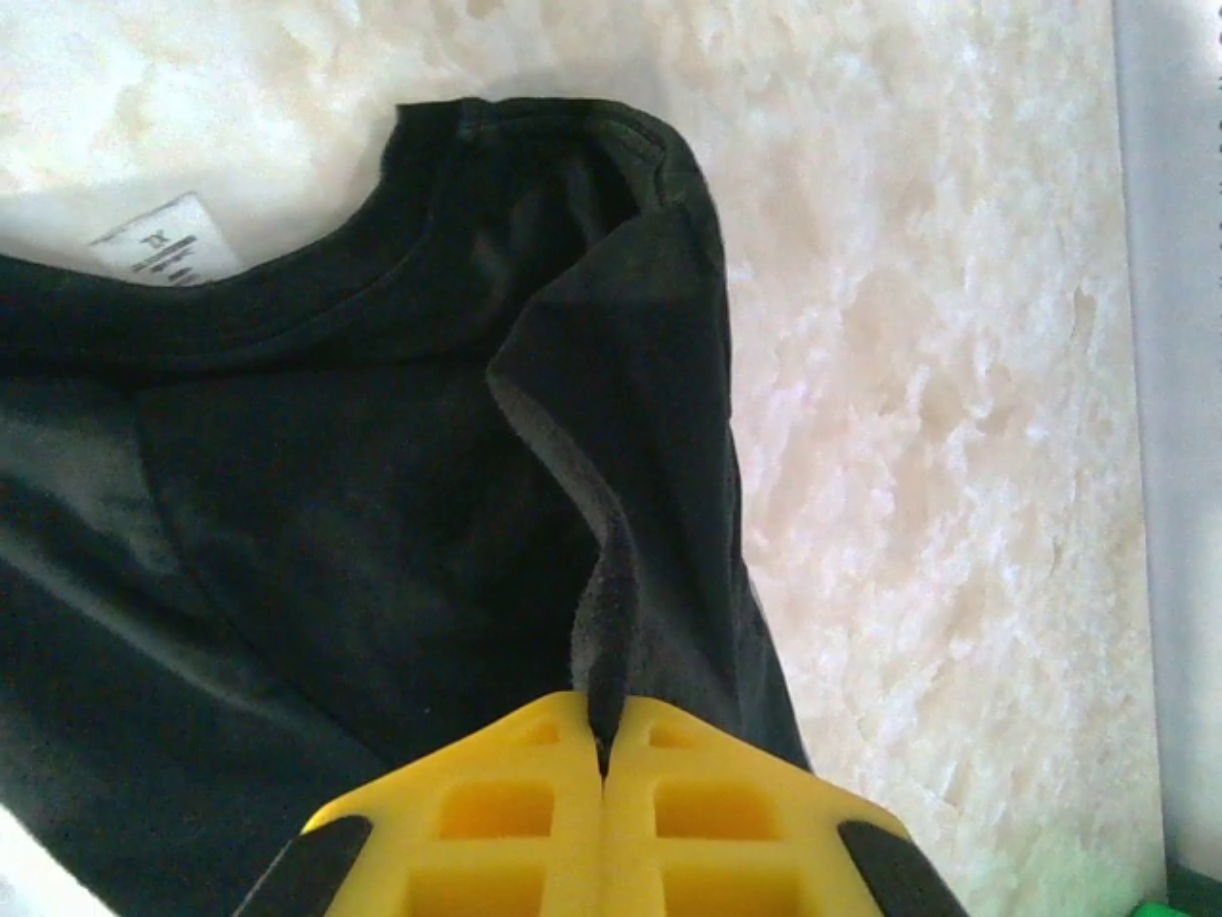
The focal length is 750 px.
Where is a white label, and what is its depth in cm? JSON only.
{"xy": [172, 247], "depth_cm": 20.1}
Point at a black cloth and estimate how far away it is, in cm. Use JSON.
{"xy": [371, 491], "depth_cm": 23.2}
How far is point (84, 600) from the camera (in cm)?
20.1
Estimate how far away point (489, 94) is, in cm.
23.9
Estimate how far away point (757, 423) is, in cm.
32.7
